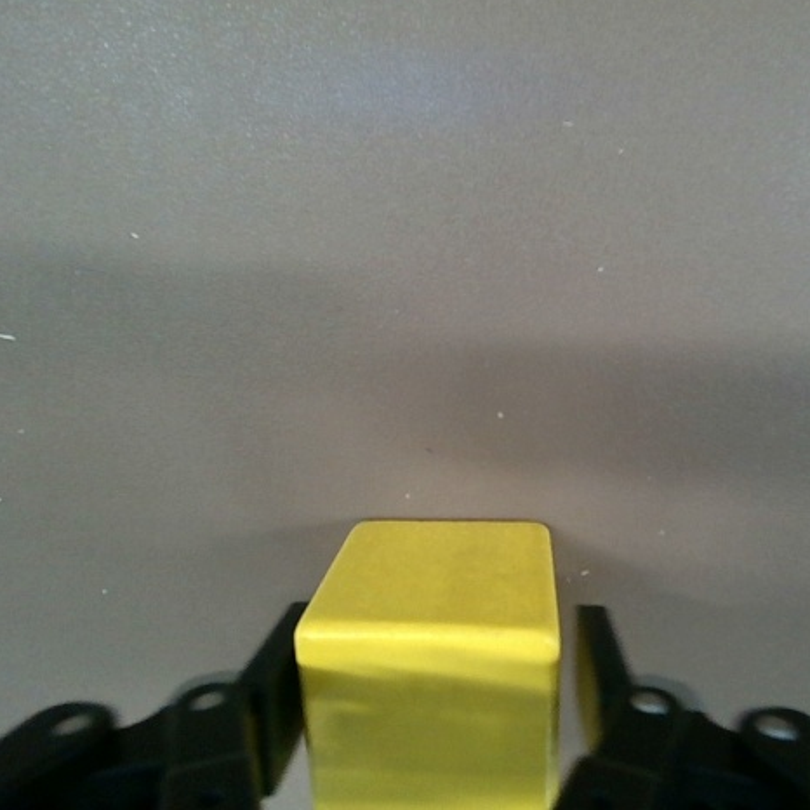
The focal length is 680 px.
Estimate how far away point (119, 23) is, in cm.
14.4
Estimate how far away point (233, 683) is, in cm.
12.2
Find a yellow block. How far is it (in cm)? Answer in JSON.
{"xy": [430, 626], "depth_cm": 12.4}
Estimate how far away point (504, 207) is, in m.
0.15
